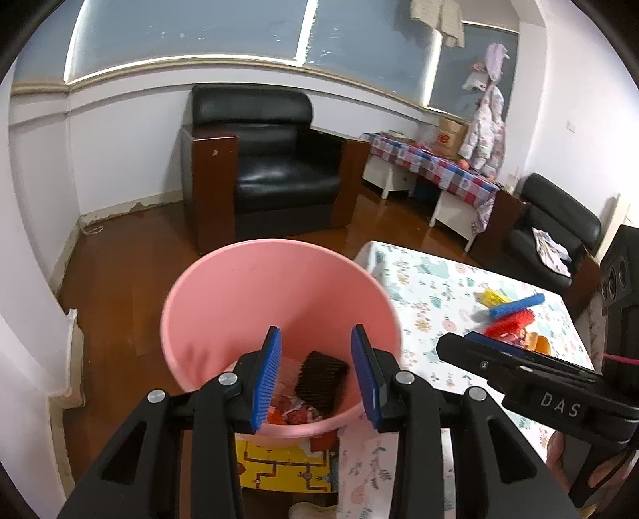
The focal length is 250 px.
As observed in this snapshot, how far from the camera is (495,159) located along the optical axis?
1507 millimetres

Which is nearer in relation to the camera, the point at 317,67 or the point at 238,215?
the point at 238,215

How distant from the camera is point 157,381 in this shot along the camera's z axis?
0.58m

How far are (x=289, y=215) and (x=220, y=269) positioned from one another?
0.97 meters

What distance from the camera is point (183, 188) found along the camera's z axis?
118.6cm

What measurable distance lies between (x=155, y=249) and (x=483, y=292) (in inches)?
51.88

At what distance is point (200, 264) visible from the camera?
0.24m

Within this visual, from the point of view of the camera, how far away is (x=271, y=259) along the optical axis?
1.009ft

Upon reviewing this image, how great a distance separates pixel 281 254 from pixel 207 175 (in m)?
0.75

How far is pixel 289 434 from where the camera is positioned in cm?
13.4

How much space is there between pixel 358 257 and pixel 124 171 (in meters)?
1.63

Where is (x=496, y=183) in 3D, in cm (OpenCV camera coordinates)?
(134.9, -66.0, 141.9)

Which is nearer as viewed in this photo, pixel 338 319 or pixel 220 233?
pixel 338 319

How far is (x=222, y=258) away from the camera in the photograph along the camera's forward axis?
0.27 metres

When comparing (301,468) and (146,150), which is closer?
(301,468)

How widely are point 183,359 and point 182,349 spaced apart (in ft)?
0.03

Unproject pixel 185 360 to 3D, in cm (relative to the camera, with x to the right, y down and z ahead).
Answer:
(-12.2, 8.2, 19.1)

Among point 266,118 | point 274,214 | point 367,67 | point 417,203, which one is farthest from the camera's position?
point 417,203

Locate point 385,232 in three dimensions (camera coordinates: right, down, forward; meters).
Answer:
(0.449, -0.258, 1.580)

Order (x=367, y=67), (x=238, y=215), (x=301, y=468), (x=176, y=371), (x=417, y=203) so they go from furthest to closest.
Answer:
1. (x=417, y=203)
2. (x=367, y=67)
3. (x=238, y=215)
4. (x=301, y=468)
5. (x=176, y=371)

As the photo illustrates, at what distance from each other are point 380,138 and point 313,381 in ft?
6.96

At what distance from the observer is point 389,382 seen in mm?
79

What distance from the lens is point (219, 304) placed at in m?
0.28
